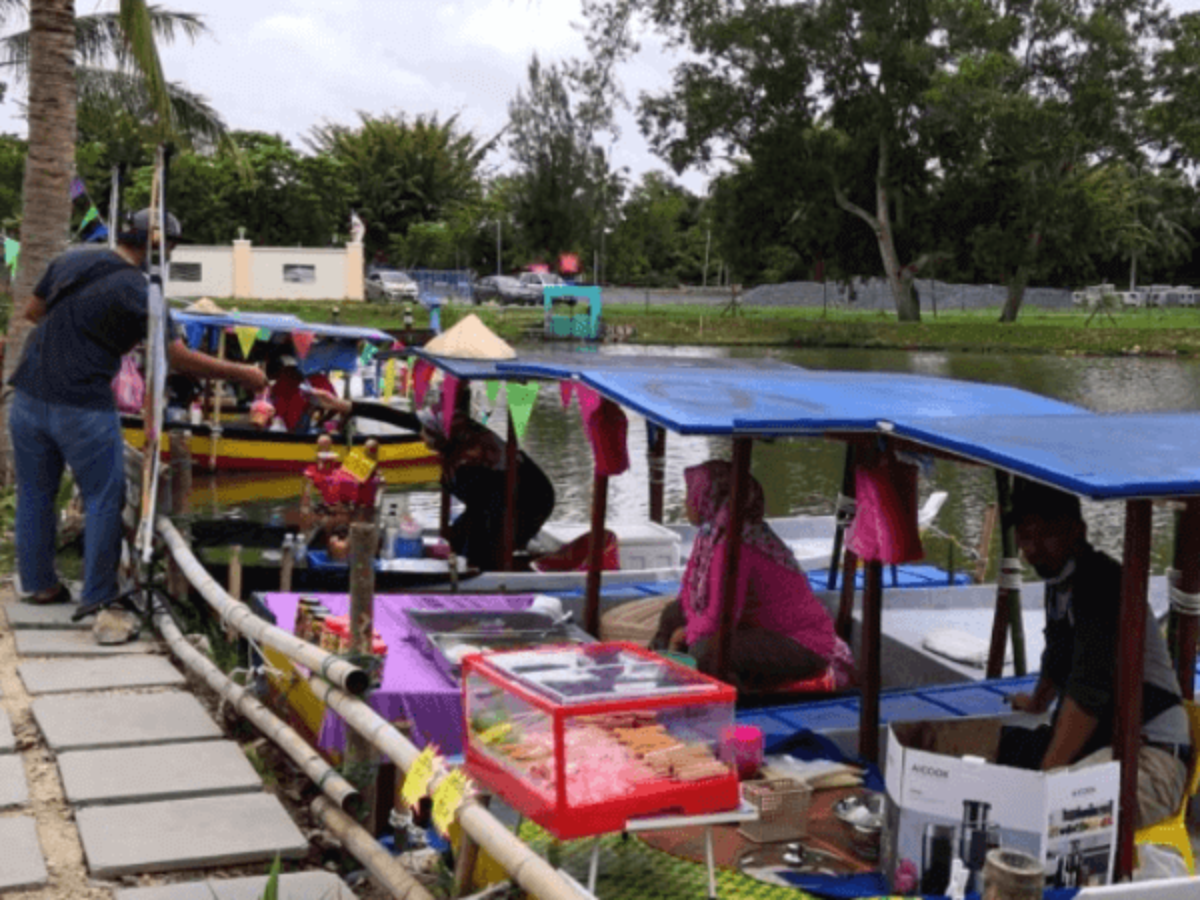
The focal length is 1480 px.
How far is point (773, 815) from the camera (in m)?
5.238
